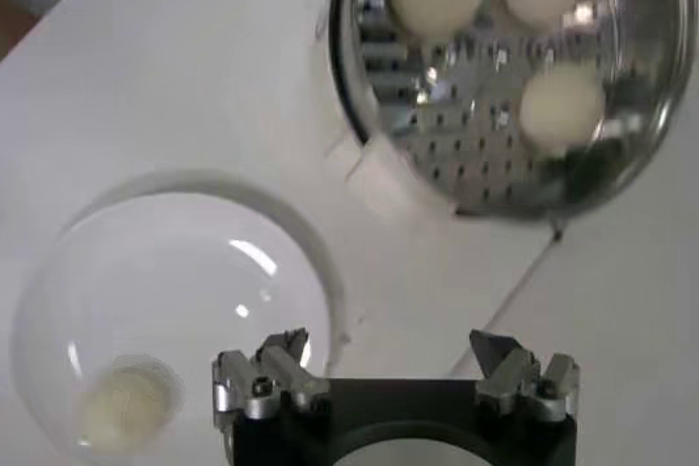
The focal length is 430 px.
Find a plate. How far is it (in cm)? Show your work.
Location: (168, 284)
Edge pixels: (59, 447), (270, 221)
Apparent size = √((270 - 59)² + (447 - 221)²) = 309 px
Physical size ≈ 31.3 cm
Depth = focal length × physical size / apparent size = 430 × 31.3 / 309 = 43.6 cm
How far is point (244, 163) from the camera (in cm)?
47.1
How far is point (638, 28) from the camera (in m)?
0.395
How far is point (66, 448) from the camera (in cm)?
43.5
